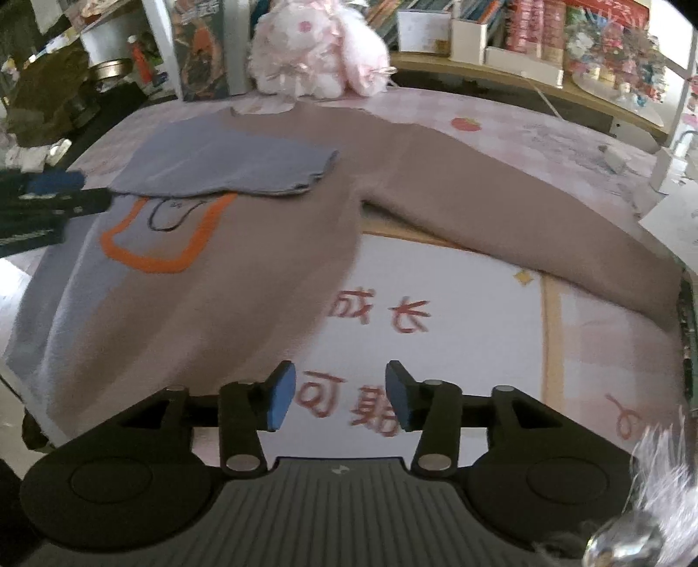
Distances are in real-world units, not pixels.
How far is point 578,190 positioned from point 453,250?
183mm

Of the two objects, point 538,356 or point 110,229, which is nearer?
point 538,356

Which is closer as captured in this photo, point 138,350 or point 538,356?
point 538,356

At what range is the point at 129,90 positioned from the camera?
60.1 cm

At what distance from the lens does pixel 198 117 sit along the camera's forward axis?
1.414 ft

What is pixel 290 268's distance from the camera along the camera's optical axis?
0.756ft

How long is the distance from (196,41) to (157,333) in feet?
1.822

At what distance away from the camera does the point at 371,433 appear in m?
0.168

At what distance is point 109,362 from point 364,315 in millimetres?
197

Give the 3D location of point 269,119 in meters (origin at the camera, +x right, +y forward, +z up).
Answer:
(-0.090, 0.387, 0.228)

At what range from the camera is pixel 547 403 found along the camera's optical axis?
0.159 m

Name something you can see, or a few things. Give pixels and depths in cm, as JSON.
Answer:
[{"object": "orange outline motif", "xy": [156, 257], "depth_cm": 26.2}, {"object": "printed sheet", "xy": [436, 278], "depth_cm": 22.1}, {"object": "pink-white plush rabbit", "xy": [313, 52], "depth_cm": 36.4}, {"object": "brown sweater", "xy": [261, 244], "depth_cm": 24.9}]

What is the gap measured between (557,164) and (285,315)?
335 millimetres

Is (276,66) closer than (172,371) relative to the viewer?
No

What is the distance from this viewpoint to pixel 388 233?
252mm

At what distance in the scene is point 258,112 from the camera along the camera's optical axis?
43.4cm

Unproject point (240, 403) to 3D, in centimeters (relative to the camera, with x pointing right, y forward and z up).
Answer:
(-2.6, 8.0, -3.0)

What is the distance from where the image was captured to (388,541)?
0.123 ft
